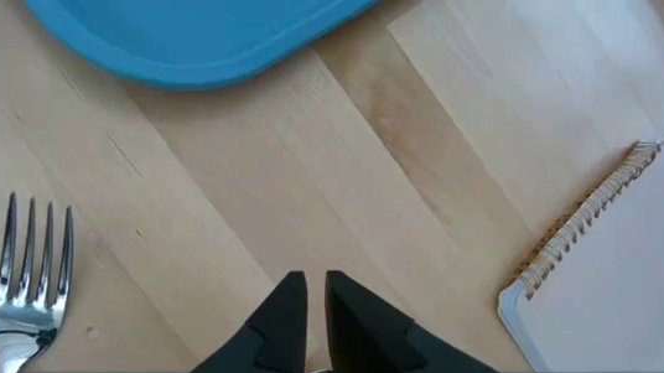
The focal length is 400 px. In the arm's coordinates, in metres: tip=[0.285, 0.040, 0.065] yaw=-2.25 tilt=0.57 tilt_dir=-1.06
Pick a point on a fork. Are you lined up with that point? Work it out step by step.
Fork: at (25, 322)
Where the gripper would land: (269, 291)
Gap right in the picture: about -0.097 m
Gap up in the picture: about -0.012 m
Picture right, in the arm's axes = (cos(yaw), sin(yaw)) = (cos(-2.25), sin(-2.25)) = (-0.628, -0.778)
Picture up, in the arm's axes = (-sin(yaw), cos(yaw)) = (0.778, -0.628)
Move = gap right * picture right + gap up * picture up = -0.097 * (-0.628, -0.778) + (-0.012) * (0.778, -0.628) = (0.052, 0.083) m
New position = tip + move = (0.285, 0.040) + (0.052, 0.083) = (0.337, 0.123) m
Length of the move = sqrt(0.052^2 + 0.083^2) = 0.098 m
Lined up (within 0.02 m)? 0.098 >= 0.02, so no
